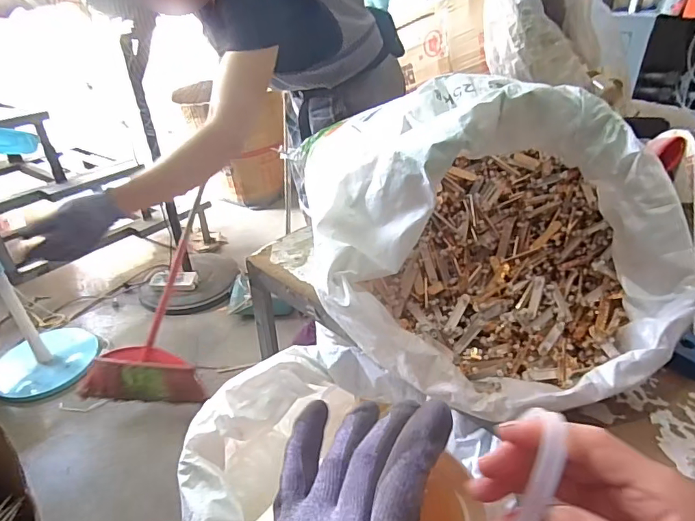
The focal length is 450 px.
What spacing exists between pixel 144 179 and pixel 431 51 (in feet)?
3.798

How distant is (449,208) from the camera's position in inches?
24.48

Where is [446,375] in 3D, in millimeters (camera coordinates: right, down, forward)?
(95, 111, 433)

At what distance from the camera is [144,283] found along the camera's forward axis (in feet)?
6.383

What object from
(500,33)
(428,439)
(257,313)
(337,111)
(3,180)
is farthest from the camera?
(3,180)

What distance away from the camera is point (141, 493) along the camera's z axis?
3.700 feet

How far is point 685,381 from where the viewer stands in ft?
1.640

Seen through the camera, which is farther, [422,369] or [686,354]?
[686,354]

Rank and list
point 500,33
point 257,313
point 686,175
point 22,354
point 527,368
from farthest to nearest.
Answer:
point 22,354, point 500,33, point 257,313, point 686,175, point 527,368

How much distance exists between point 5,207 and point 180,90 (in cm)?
74.7

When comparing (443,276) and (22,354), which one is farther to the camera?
(22,354)

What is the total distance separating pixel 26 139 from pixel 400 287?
1281 millimetres

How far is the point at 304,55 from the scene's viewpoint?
1.028 metres

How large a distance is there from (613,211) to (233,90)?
68.6 centimetres

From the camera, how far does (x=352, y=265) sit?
0.465 m

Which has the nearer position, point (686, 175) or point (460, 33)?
point (686, 175)

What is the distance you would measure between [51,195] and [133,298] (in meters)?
0.526

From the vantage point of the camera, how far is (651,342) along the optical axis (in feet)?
1.472

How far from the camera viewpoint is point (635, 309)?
48.8 centimetres

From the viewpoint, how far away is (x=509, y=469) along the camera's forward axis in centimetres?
21.2

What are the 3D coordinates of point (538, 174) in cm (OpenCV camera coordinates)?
(26.2, -11.7, 63.2)

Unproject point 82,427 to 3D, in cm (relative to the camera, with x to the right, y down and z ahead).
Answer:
(-82.2, 51.9, 138.1)

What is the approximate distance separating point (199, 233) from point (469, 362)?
6.925 ft
